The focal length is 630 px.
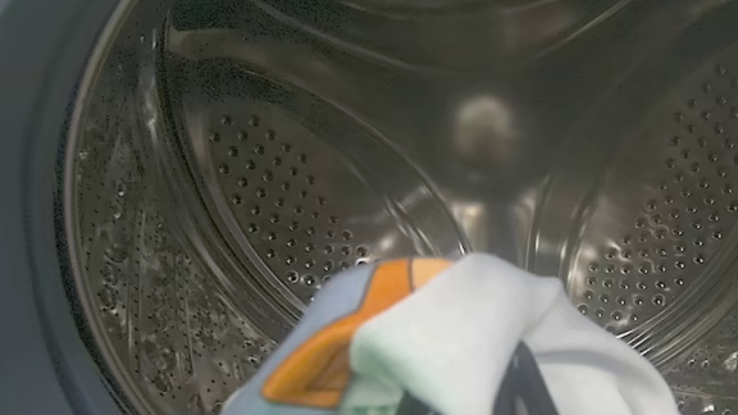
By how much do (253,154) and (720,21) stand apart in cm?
36.4

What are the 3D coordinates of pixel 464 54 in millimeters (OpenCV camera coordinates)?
(67, -107, 442)

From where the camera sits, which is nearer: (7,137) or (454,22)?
(7,137)

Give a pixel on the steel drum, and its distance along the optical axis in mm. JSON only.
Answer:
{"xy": [469, 53], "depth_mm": 442}

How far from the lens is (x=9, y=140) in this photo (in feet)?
0.65

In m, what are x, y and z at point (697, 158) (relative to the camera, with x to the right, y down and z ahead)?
(0.260, -0.040, 0.465)

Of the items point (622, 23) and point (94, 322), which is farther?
point (622, 23)

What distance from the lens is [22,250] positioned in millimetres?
217

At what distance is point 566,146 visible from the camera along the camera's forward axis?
0.47 metres

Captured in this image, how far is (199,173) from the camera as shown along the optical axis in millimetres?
537

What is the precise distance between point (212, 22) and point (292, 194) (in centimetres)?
14.2

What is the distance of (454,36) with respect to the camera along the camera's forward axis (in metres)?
0.44

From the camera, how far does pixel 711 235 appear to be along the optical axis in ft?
1.60

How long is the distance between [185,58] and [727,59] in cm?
39.4

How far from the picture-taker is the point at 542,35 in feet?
1.40

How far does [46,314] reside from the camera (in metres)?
0.24

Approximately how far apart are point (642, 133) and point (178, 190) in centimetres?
36.7
